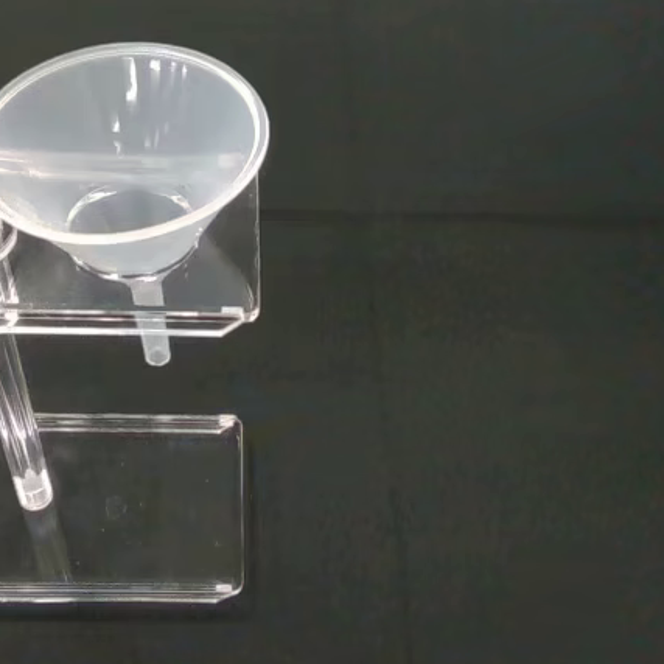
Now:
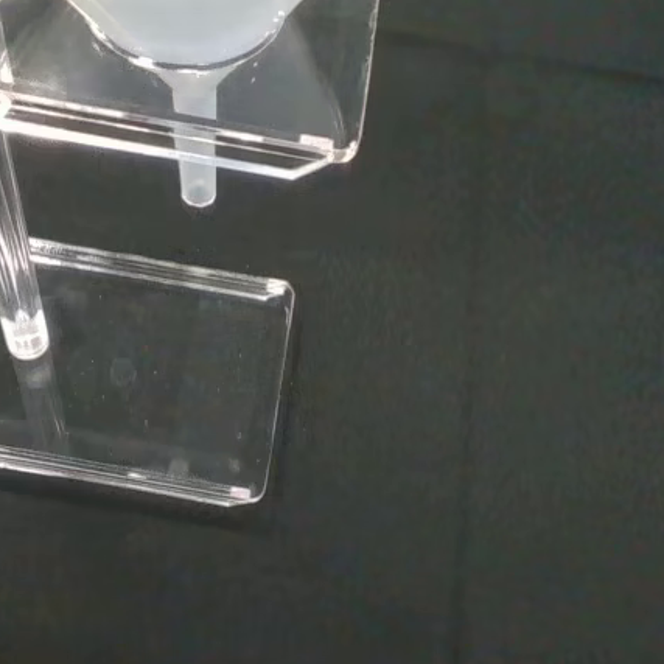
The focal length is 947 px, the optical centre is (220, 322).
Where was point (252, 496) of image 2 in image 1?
[234, 589]
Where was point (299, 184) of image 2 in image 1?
[226, 338]
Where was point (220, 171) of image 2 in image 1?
[171, 338]
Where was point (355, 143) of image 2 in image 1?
[257, 308]
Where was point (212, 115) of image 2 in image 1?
[160, 303]
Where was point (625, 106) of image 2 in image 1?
[476, 239]
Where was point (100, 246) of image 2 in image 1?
[81, 411]
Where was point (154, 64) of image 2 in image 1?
[119, 277]
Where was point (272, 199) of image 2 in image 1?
[213, 352]
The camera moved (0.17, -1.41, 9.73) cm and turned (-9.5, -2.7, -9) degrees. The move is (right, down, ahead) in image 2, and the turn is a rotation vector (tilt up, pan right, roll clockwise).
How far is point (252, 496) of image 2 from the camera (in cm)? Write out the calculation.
Same point in image 1: (234, 589)
Lens distortion: small
Without the rotation = (234, 589) rotated by (9.5, 2.7, 9) degrees = (249, 429)
Parallax in y = 429 − 496 = -67 px
Pixels from centre = 429 − 322 = 107 px
Depth = (focal length × move down − pixels from centre × move ahead) / parallax = (947 × (-1.41) − 107 × 9.73) / (-67) = (-1335.27 − 1041.11) / (-67) = -2376.38 / (-67) = 35.5 cm
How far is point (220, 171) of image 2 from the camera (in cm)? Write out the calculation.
Same point in image 1: (171, 338)
Lens distortion: small
Without the rotation = (171, 338) rotated by (9.5, 2.7, 9) degrees = (226, 176)
Parallax in x = 226 − 220 = 6 px, too small to triangulate
Depth by eye ≈ 42.3 cm
